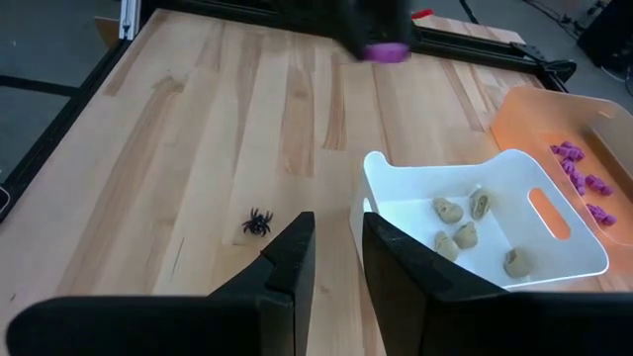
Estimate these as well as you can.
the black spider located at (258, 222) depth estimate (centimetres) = 32.0
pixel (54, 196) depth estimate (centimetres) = 29.9
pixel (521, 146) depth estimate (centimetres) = 42.2
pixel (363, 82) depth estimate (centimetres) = 51.1
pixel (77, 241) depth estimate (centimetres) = 27.7
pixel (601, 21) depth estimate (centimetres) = 285.9
